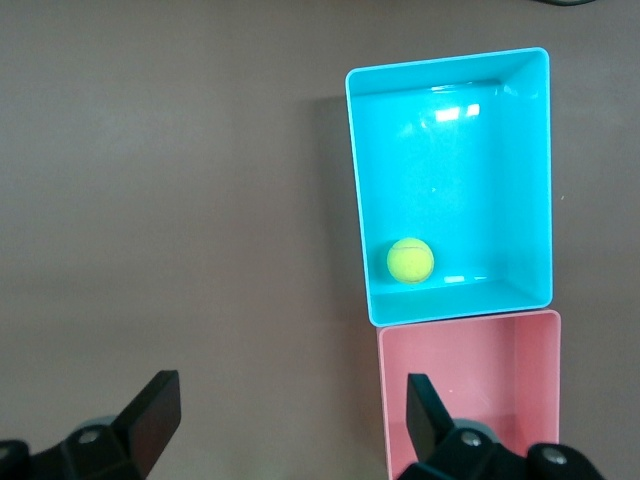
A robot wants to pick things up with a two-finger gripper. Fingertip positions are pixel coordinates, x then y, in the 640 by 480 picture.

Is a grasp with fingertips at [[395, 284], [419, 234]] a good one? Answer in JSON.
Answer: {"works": false, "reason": "blocked"}

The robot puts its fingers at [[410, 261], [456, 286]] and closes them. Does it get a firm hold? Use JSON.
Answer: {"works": false, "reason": "finger_hits_object"}

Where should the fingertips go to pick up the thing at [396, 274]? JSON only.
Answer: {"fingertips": [[380, 260], [436, 259]]}

